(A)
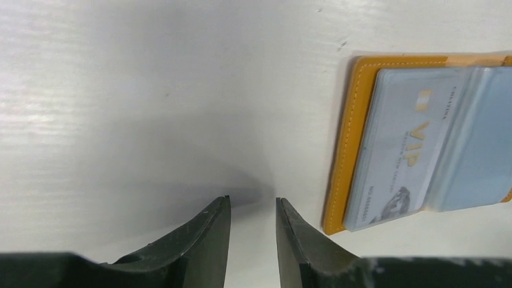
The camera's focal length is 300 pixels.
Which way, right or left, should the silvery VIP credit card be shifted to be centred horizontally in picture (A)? Left
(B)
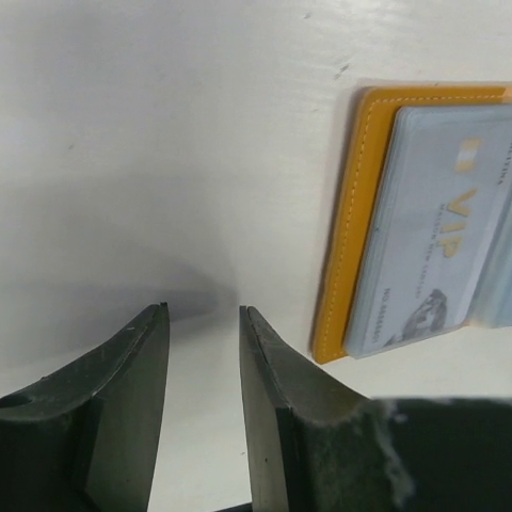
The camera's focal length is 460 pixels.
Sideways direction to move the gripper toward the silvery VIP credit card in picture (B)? Right
